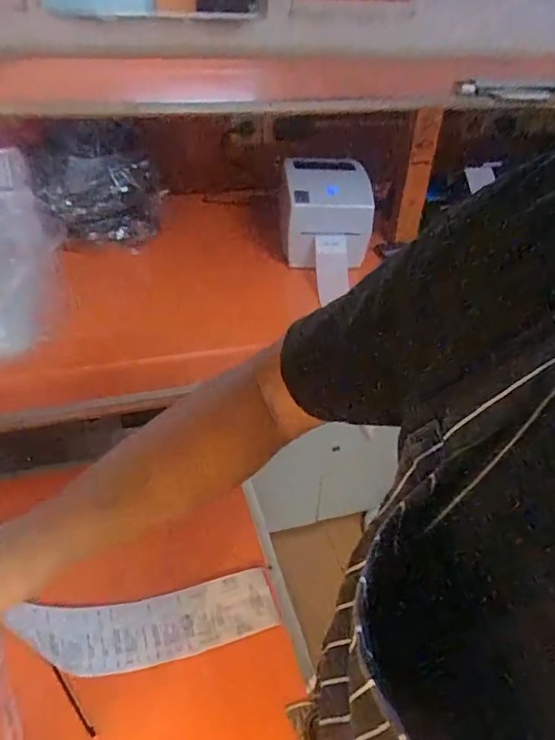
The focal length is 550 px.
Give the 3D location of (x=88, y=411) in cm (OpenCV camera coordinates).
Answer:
(-28.6, 6.3, 82.8)

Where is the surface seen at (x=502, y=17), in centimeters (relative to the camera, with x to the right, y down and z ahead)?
(59.7, -93.2, 144.6)

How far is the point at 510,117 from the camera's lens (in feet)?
3.865

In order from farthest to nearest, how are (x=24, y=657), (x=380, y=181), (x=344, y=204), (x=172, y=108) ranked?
(x=380, y=181) > (x=344, y=204) > (x=172, y=108) > (x=24, y=657)

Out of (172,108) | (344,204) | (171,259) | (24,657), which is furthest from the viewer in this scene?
(171,259)

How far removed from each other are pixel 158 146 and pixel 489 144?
0.720m

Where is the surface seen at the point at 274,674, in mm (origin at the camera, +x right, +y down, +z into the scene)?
(-3, 351, 631)

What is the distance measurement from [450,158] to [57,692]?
1174 millimetres

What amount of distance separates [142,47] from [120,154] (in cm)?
32.5

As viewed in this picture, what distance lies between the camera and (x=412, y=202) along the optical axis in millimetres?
1208

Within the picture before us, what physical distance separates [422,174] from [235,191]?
0.504 m

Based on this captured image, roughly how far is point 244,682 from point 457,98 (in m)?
1.104

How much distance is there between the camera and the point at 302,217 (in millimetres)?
1080

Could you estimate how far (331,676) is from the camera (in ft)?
1.118

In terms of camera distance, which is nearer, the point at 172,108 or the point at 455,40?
the point at 172,108

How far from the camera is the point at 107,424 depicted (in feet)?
2.780

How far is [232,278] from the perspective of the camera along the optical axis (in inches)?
58.97

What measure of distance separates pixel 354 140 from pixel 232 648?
1.370 m

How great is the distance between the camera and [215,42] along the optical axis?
1184 mm

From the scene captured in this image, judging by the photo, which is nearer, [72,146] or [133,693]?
[133,693]

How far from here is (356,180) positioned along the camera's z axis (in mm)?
1139

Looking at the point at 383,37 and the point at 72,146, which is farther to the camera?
the point at 383,37

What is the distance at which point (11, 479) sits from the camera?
32.68 inches
